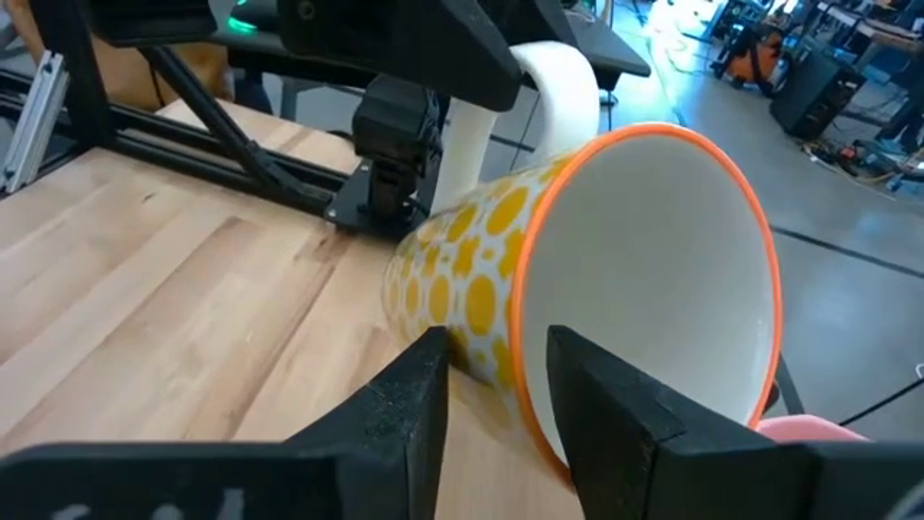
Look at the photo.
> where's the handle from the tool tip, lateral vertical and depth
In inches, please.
right 0.5, up 2.4, forward 0.9
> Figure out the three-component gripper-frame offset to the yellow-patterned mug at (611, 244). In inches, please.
right 1.4, up 0.4, forward 1.6
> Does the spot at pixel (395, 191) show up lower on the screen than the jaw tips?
no
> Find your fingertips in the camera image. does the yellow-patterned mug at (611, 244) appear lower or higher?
higher
